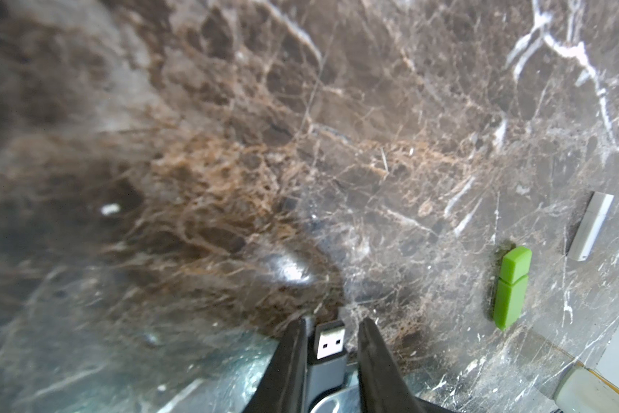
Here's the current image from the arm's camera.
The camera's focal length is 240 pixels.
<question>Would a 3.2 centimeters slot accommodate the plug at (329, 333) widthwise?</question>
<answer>Yes</answer>
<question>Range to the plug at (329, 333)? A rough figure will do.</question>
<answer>Its depth is about 10 centimeters.</answer>
